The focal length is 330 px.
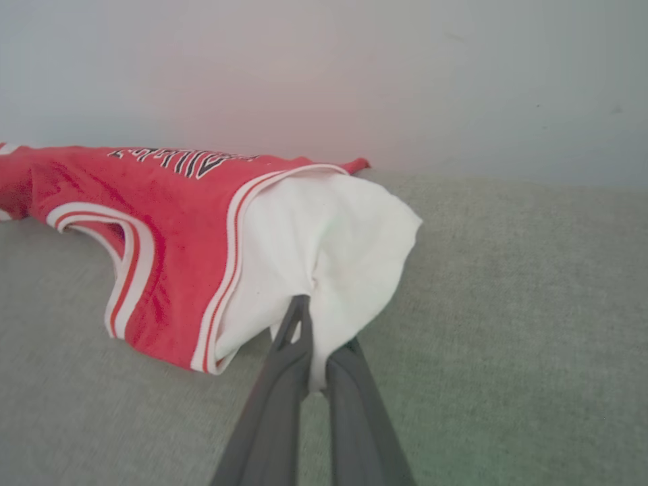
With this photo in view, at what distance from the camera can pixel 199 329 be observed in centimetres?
15.7

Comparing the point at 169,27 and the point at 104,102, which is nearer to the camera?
the point at 169,27

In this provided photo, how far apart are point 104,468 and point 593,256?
29.6 centimetres

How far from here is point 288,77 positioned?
1.191 ft

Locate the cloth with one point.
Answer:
(339, 243)

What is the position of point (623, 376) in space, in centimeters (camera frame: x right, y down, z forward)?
(14.5, 6.5, 16.1)

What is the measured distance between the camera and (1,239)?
0.281m

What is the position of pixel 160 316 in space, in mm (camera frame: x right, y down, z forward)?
(-91, 41, 182)

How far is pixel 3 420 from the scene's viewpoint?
0.181m

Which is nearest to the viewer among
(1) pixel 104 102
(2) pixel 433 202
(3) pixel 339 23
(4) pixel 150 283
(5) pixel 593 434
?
(5) pixel 593 434

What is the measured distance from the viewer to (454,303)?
0.628 ft

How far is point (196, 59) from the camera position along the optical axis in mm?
365

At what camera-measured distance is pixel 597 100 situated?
1.008ft

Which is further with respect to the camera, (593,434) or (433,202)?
(433,202)

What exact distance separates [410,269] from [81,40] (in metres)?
0.460

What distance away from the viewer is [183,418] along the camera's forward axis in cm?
16.9

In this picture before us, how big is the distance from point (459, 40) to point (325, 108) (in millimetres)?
151

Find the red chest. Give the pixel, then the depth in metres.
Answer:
(177, 202), 0.203 metres

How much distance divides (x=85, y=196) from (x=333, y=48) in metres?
0.257
